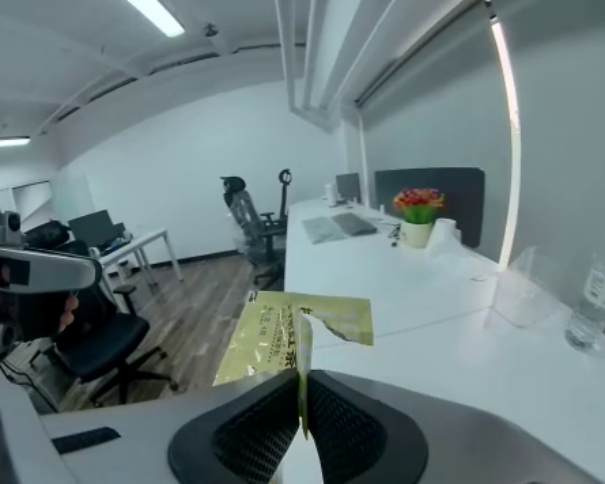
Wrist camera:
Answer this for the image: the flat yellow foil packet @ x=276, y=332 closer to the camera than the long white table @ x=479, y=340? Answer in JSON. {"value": true}
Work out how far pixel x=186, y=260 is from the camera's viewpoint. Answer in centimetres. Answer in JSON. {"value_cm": 326.9}
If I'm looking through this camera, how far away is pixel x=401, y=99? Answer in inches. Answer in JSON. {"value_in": 48.8}
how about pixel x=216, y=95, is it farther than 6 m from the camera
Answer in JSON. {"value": false}
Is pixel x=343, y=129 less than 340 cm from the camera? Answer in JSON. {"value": true}
